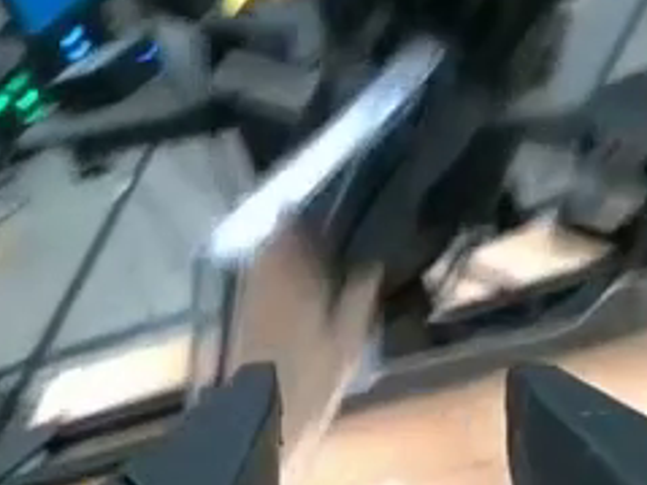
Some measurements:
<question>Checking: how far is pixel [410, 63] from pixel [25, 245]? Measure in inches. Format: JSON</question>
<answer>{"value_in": 153.8}</answer>
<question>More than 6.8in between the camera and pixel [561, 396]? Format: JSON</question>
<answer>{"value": false}</answer>
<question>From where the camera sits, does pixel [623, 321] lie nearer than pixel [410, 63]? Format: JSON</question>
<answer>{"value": false}</answer>
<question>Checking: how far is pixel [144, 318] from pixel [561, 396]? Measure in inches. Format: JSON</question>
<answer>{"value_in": 115.8}</answer>
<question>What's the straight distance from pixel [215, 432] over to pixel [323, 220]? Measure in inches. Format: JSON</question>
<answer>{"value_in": 7.3}</answer>
